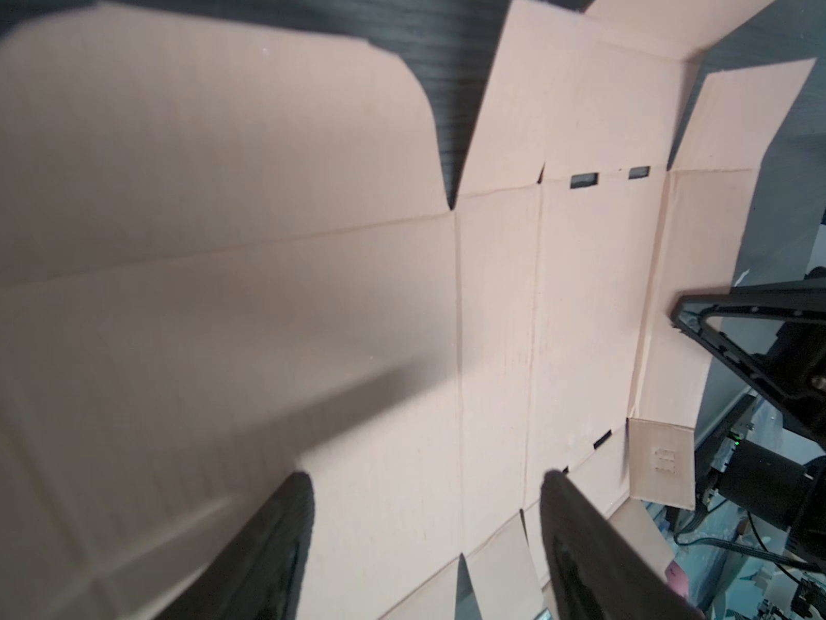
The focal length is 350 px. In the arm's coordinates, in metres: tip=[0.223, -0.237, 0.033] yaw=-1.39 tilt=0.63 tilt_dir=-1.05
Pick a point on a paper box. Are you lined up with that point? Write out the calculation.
Paper box: at (229, 306)
Spot straight below the gripper: (378, 446)
Offset right in the picture ~ -0.036 m
Offset up in the picture ~ 0.051 m
Picture right, in the arm's axes = (cos(yaw), sin(yaw)) = (cos(-1.39), sin(-1.39)) = (0.180, -0.984)
Picture up, in the arm's axes = (-sin(yaw), cos(yaw)) = (0.984, 0.180)
Move = offset right * picture right + offset up * picture up = -0.036 * (0.180, -0.984) + 0.051 * (0.984, 0.180) = (0.044, 0.045) m
Goal = tip + move = (0.223, -0.237) + (0.044, 0.045) = (0.267, -0.192) m
Length of the move = sqrt(0.044**2 + 0.045**2) = 0.063 m
Lined up (within 0.02 m)? 0.063 >= 0.02, so no
